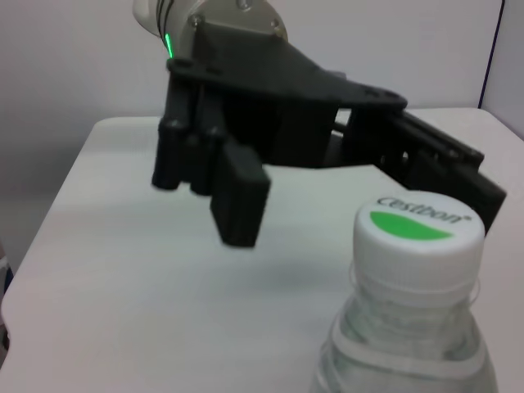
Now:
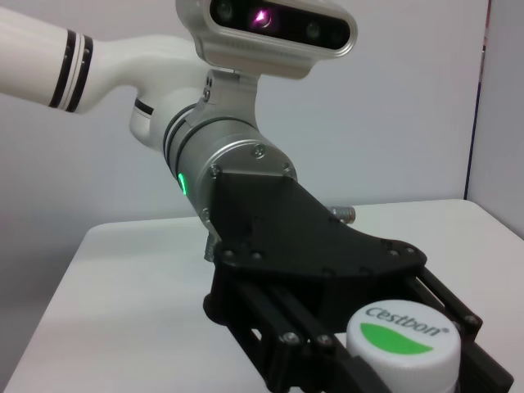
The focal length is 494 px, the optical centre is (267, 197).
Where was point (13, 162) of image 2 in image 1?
[16, 48]
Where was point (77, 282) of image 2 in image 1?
[85, 172]
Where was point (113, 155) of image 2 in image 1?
[118, 45]
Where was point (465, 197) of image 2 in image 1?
[479, 106]
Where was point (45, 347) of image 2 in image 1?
[56, 230]
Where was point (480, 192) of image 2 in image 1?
[494, 102]
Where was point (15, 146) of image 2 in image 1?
[17, 32]
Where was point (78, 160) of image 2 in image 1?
[82, 49]
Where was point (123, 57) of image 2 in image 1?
out of view
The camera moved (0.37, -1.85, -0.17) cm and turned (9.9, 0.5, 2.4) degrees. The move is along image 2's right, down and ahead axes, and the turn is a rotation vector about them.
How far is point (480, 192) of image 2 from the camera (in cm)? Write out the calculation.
Same point in image 1: (494, 102)
Lens distortion: small
Without the rotation = (494, 102) rotated by (-9.9, -0.5, -2.4) degrees = (482, 180)
Parallax in y = 180 - 192 = -12 px
Pixels from centre = 180 - 197 = -17 px
Depth = (focal length * move down - pixels from centre * move ahead) / parallax = (494 * (-1.85) - (-17) * (-0.17)) / (-12) = (-913.9 - 2.89) / (-12) = -916.79 / (-12) = 76.4 cm
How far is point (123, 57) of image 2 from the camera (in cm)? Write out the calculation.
Same point in image 1: out of view, so can't triangulate
Depth by eye ~ 38.6 cm
